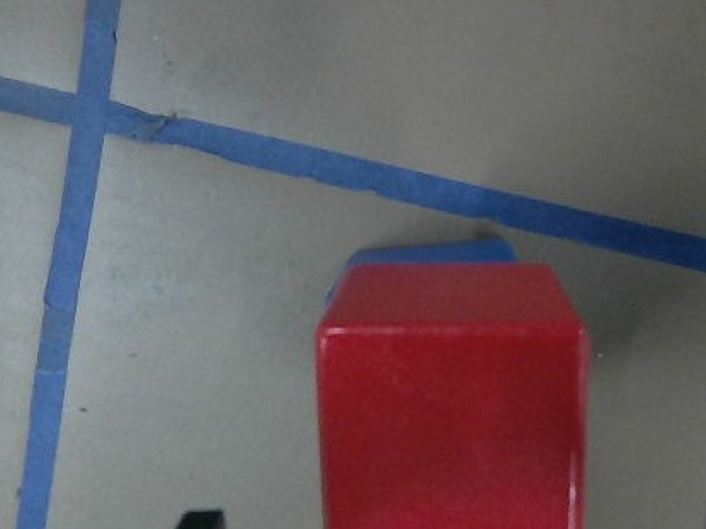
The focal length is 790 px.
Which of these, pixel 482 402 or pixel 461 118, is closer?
pixel 482 402

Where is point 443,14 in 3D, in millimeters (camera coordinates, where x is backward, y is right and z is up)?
(-220, 25, 71)

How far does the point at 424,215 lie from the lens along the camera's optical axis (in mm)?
234

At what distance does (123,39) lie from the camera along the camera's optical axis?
0.762ft

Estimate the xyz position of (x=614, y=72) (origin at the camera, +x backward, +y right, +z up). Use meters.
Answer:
(-0.218, 0.074, 0.054)

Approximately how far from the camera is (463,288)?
17.0 cm

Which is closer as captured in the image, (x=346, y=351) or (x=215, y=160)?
(x=346, y=351)

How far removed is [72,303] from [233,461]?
0.235 feet

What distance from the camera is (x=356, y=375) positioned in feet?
0.47

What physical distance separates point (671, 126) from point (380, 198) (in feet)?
0.28

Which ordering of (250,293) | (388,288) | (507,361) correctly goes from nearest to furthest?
(507,361)
(388,288)
(250,293)

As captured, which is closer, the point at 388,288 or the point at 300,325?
the point at 388,288

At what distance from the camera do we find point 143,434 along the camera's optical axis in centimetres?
26.3

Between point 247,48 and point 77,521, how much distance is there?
0.546ft

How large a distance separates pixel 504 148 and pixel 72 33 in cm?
13.0

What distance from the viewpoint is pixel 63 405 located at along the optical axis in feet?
0.86

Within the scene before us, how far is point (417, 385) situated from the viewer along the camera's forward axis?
14.3 cm

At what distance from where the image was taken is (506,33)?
0.719 feet

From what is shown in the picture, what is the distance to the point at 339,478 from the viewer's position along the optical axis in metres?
0.15

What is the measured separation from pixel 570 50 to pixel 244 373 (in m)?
0.14

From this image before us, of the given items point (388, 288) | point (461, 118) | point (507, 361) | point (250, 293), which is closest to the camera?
point (507, 361)

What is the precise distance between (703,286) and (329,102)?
12.3 centimetres

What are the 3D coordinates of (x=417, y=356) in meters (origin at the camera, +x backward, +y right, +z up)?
(-0.142, 0.012, -0.017)
